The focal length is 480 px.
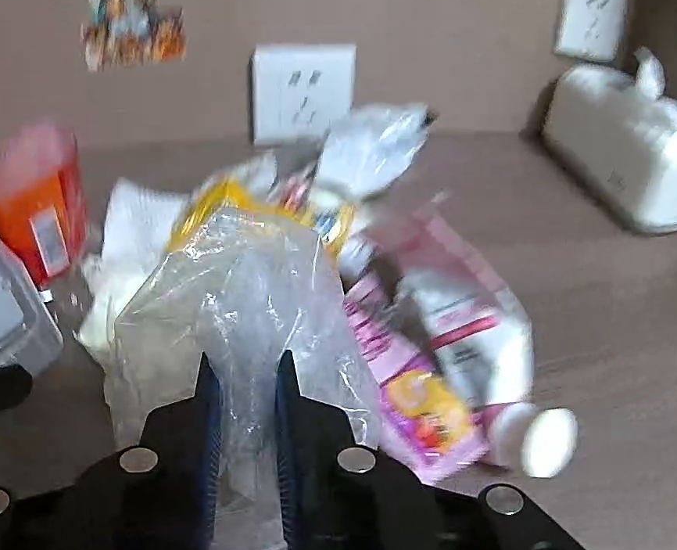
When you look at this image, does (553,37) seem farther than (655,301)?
Yes

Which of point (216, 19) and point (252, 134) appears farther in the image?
point (252, 134)

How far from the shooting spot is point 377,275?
0.852 feet

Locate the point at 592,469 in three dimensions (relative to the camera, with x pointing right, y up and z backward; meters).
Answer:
(0.136, -0.099, -0.211)

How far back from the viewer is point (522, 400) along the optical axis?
221mm

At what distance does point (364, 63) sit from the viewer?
39.1cm

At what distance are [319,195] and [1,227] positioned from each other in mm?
173

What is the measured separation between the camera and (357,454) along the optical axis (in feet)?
0.258

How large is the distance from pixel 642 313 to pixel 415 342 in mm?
189

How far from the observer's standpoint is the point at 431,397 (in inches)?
8.08

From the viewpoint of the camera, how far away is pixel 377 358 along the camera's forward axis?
215mm

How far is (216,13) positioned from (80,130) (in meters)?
0.162

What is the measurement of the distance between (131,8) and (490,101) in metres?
0.341

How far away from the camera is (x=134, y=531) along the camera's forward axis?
0.058 metres

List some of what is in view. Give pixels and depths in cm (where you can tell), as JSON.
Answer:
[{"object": "small white cup", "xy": [546, 440], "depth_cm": 18.5}, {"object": "tissue box", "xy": [632, 170], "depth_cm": 34.9}, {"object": "crumpled clear plastic bag", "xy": [249, 287]}]

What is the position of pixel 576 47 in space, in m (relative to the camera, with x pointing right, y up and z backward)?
(0.255, 0.222, -0.409)

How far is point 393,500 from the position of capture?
67mm
